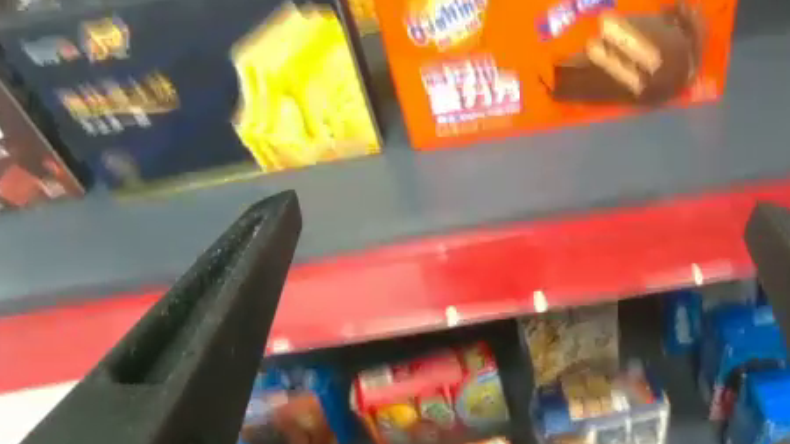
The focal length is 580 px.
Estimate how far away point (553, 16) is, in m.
0.277
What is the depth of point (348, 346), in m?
0.668
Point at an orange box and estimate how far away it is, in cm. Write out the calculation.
Location: (557, 23)
Opposite edges: (385, 42), (733, 20)
Size in the image = √((733 − 385)² + (42 − 20)²) = 349 px
True size ≈ 17.5 cm
Depth = focal length × true size / size in the image = 580 × 17.5 / 349 = 29.1 cm
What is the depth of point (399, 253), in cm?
26.8
